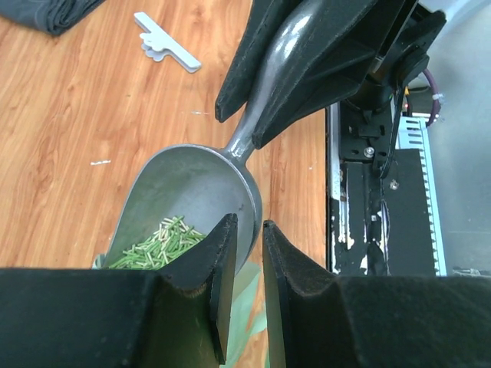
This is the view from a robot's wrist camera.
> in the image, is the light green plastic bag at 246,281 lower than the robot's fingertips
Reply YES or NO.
YES
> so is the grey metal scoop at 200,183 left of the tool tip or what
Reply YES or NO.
YES
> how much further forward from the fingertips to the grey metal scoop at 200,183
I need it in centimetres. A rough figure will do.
3 cm
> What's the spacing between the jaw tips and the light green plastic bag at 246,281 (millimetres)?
202 mm
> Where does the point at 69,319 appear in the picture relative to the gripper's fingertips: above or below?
below
